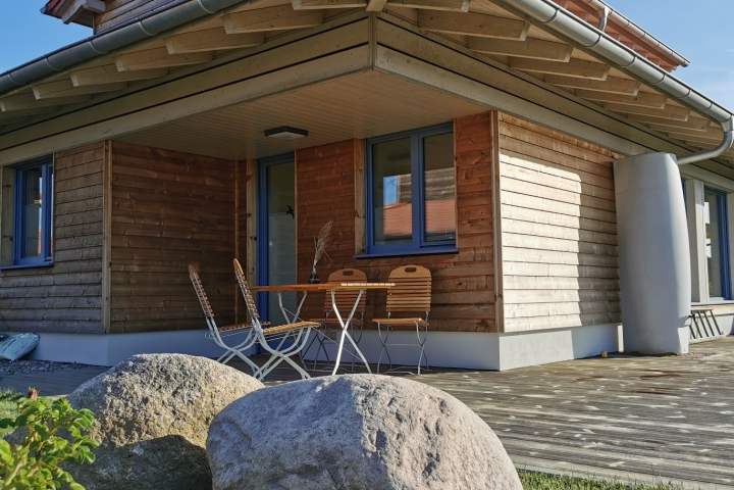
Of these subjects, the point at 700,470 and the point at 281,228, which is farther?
the point at 281,228

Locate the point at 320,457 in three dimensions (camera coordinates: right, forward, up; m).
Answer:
(-0.13, 2.18, -0.59)

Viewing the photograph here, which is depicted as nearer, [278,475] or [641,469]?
[278,475]

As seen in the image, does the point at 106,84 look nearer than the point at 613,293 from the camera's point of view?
Yes

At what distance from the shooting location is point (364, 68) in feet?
18.6

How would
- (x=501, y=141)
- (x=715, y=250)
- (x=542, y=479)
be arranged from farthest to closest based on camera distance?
1. (x=715, y=250)
2. (x=501, y=141)
3. (x=542, y=479)

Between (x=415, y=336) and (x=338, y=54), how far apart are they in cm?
287

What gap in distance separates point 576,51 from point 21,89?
4.92 metres

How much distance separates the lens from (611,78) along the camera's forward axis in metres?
7.48

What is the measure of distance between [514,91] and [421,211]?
1.43 meters

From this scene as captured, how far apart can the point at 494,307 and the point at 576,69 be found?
224 cm

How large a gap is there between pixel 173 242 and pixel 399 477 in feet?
22.7

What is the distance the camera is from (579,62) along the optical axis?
697 cm

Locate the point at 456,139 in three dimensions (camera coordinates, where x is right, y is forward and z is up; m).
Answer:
(0.84, 7.32, 0.99)

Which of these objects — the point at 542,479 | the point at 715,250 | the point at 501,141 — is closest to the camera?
the point at 542,479

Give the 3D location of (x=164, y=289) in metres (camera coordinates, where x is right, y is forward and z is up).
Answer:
(-2.20, 8.48, -0.48)

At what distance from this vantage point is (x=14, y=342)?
873 cm

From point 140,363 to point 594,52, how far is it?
4.64 m

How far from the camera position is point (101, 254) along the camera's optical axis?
803cm

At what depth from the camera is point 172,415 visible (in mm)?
2795

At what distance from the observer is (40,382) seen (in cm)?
655

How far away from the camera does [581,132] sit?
27.2ft

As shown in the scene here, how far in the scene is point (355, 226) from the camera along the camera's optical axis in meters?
8.01
